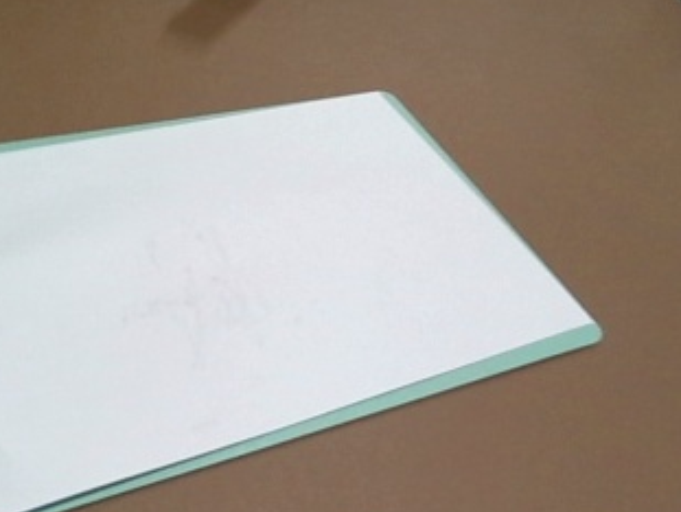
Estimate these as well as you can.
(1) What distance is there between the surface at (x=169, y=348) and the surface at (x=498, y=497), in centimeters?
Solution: About 15.2 cm.
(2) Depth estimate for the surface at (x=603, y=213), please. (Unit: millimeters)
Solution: About 501 mm from the camera.
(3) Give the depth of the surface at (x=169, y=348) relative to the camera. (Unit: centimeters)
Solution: 36.2 cm or so.
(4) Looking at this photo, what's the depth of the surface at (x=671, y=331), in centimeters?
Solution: Close to 43.7 cm.
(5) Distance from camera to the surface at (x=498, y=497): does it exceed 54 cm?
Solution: No
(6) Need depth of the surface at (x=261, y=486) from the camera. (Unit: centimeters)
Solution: I'd say 32.1 cm.
